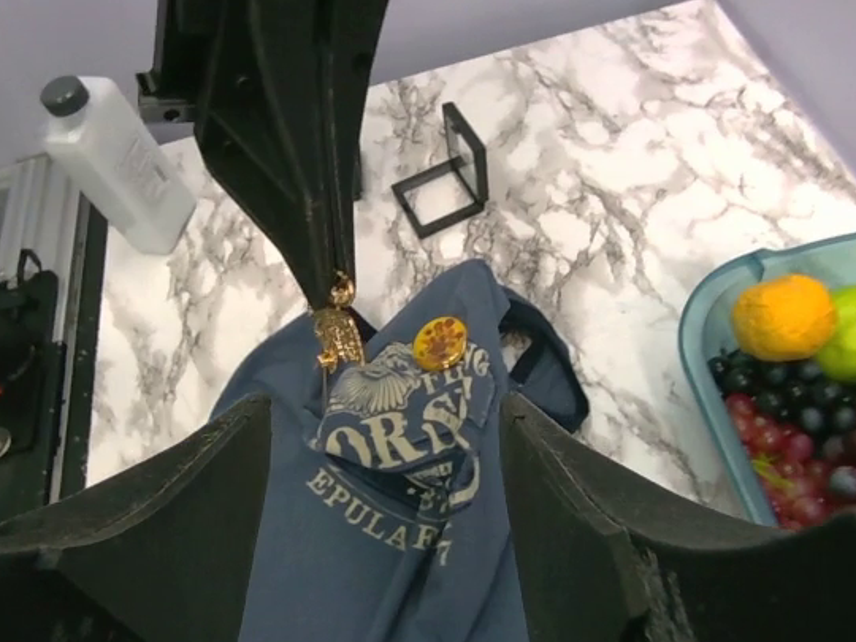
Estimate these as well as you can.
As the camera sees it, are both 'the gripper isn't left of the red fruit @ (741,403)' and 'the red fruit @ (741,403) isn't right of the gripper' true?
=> no
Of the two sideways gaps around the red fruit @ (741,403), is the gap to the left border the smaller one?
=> no
